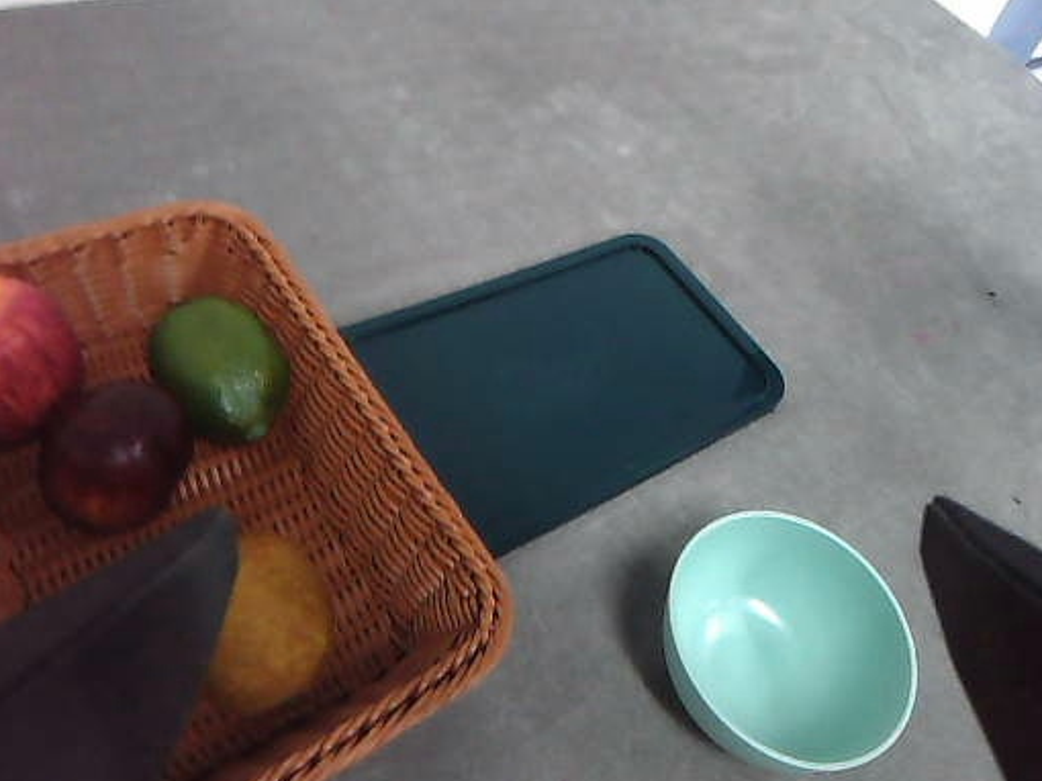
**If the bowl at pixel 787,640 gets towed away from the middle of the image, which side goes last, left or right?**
Left

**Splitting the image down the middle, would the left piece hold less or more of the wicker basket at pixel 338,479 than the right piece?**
More

